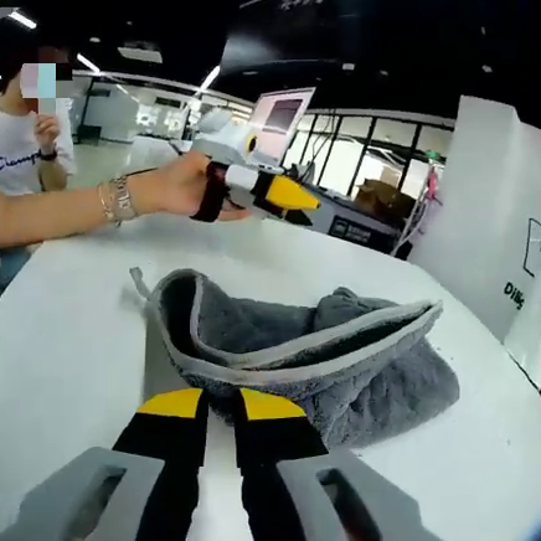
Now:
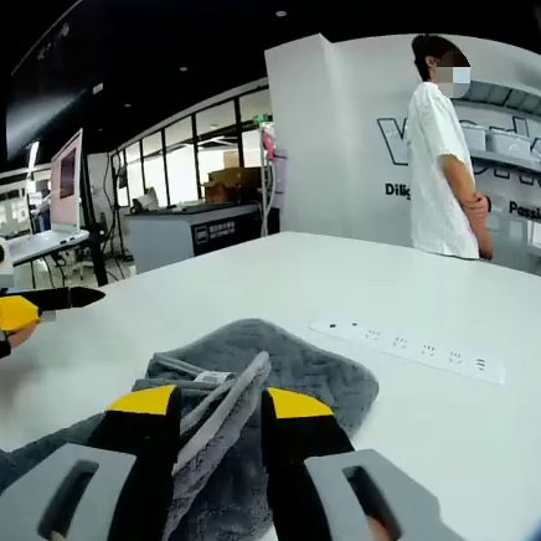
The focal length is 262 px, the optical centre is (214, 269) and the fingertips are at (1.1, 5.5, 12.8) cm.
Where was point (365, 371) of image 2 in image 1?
[457, 381]
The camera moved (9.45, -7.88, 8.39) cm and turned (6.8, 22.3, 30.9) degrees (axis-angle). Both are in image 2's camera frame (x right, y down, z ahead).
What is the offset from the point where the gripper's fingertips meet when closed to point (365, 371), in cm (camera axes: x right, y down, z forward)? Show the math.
In image 1: (457, 381)
Lens distortion: too large to triangulate
Depth by eye ≈ 20.5 cm
Right of the camera ≈ 14.2 cm
Down from the camera ≈ 9.6 cm
From the fingertips = (right, down, depth) - fingertips = (14.2, 9.6, 20.5) - (1.1, 5.5, 12.8) = (13.1, 4.1, 7.7) cm
Would closing now pinch that exact spot? no
